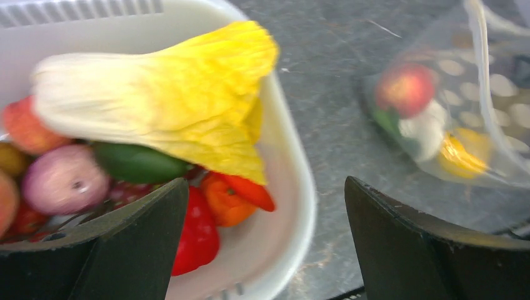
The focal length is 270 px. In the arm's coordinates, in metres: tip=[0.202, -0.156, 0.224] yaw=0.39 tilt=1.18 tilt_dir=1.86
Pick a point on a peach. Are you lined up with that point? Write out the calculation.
Peach: at (10, 198)
Spot straight below the gripper: (235, 207)
Gap right in the picture ≈ -0.203 m
Gap up in the picture ≈ 0.006 m
Picture right, in the arm's axes = (cos(yaw), sin(yaw)) = (cos(0.39), sin(0.39)) = (0.925, 0.380)
Picture up, in the arm's axes = (-sin(yaw), cos(yaw)) = (-0.380, 0.925)
Move = gap right × picture right + gap up × picture up = -0.203 × (0.925, 0.380) + 0.006 × (-0.380, 0.925) = (-0.190, -0.072) m
New position = tip + move = (0.202, -0.156) + (-0.190, -0.072) = (0.012, -0.228) m
Length of the move = √((-0.190)² + (-0.072)²) = 0.203 m
Lined up (within 0.02 m)? 0.203 ≥ 0.02, so no
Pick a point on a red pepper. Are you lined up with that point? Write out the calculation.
Red pepper: at (199, 244)
Spot straight below the gripper: (235, 207)
Gap right in the picture ≈ -0.035 m
Gap up in the picture ≈ -0.035 m
Picture right, in the arm's axes = (cos(yaw), sin(yaw)) = (cos(0.39), sin(0.39)) = (0.925, 0.380)
Picture up, in the arm's axes = (-sin(yaw), cos(yaw)) = (-0.380, 0.925)
Move = gap right × picture right + gap up × picture up = -0.035 × (0.925, 0.380) + (-0.035) × (-0.380, 0.925) = (-0.019, -0.046) m
New position = tip + move = (0.202, -0.156) + (-0.019, -0.046) = (0.183, -0.202) m
Length of the move = √((-0.019)² + (-0.046)²) = 0.050 m
Lined up (within 0.02 m)? 0.050 ≥ 0.02, so no
